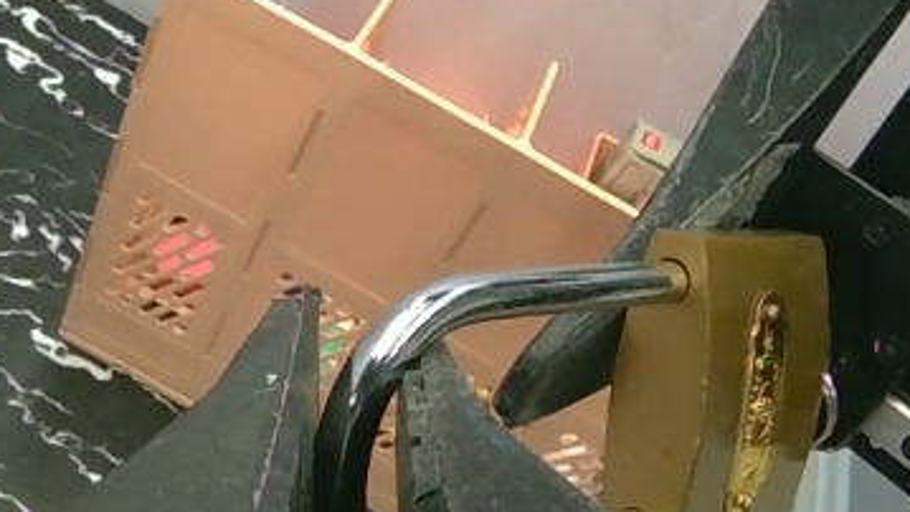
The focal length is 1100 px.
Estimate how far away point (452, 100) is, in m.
0.830
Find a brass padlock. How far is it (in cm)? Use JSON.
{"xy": [718, 381], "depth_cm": 17.0}
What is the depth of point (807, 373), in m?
0.185
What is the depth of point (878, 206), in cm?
21.3
